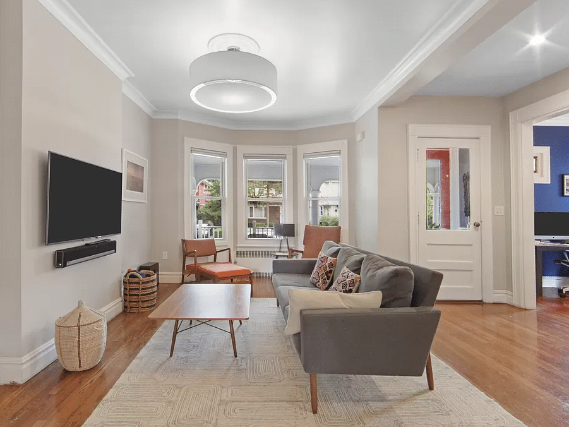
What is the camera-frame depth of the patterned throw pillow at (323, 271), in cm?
331.2
